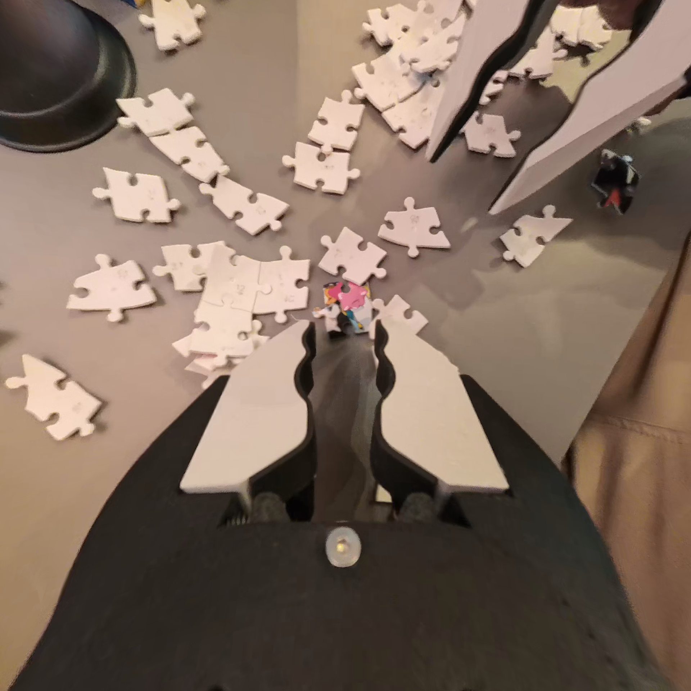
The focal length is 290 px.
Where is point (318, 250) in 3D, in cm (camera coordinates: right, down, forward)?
(-1.5, -5.3, 16.1)

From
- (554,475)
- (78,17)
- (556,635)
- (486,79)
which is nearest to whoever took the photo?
(556,635)

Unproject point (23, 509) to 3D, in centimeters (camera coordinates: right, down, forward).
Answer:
(-15.0, 7.6, 13.4)

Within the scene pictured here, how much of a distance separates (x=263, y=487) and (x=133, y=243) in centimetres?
15.5

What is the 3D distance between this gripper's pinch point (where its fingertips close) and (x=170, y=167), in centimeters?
13.1

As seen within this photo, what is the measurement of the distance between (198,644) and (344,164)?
0.192 meters

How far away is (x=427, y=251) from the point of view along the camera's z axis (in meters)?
0.166

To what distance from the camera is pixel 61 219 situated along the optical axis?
151mm

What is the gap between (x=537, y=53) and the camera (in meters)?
0.183

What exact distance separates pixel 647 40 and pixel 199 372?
0.210 meters

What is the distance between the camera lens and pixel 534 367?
6.42 inches

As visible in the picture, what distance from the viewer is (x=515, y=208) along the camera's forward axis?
0.173 m

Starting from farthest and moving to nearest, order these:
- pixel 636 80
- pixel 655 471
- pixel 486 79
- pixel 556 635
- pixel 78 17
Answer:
pixel 655 471 → pixel 78 17 → pixel 486 79 → pixel 636 80 → pixel 556 635

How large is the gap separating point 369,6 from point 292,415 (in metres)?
0.255

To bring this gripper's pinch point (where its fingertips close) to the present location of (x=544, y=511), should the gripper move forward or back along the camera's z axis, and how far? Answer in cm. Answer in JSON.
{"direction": "back", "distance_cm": 8.5}

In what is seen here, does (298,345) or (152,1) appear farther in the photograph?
(152,1)

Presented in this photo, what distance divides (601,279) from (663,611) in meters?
0.186

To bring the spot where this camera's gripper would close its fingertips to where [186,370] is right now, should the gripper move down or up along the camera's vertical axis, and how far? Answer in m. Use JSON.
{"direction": "down", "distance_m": 0.023}

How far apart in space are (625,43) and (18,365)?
0.409 m

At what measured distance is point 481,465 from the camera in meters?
0.066

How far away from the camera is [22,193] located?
151 mm

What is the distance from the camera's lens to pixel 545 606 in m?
0.043

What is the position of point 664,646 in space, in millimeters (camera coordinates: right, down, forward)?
(170, 160, 154)

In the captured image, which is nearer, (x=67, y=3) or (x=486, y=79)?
(x=486, y=79)

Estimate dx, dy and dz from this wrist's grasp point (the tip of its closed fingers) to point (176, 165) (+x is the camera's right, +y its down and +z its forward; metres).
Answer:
(-0.093, -0.089, 0.017)

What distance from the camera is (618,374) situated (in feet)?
0.697
